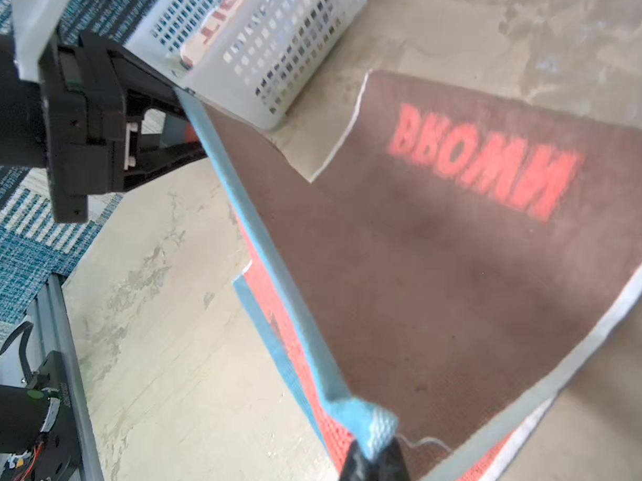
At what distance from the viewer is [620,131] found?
0.181 m

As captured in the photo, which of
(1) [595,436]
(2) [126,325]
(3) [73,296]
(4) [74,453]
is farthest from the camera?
(3) [73,296]

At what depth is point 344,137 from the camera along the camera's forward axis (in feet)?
1.089

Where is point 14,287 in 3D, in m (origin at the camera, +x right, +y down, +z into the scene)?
(-0.511, 0.078, 0.683)

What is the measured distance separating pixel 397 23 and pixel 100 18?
1.649 ft

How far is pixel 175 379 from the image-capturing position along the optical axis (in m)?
0.343

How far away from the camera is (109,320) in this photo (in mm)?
480

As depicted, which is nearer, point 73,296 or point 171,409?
point 171,409

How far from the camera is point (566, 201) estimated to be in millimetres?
182

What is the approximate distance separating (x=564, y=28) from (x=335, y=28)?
241 millimetres

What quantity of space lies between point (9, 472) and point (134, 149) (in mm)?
437

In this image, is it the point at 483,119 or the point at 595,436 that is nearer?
the point at 595,436

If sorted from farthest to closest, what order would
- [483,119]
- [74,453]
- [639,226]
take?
[74,453] → [483,119] → [639,226]

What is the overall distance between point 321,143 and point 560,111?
0.212 metres

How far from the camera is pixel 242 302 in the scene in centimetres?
32.7

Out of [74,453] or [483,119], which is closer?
[483,119]

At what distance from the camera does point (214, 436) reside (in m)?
0.281

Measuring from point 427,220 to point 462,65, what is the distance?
0.451 feet

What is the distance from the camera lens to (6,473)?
450mm

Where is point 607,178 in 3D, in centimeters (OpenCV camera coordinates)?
(15.6, -3.2, 17.4)

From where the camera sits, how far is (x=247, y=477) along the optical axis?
0.805 ft

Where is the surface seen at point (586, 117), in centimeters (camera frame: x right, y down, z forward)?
(16.2, -7.1, 19.9)

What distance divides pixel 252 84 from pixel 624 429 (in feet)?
1.255
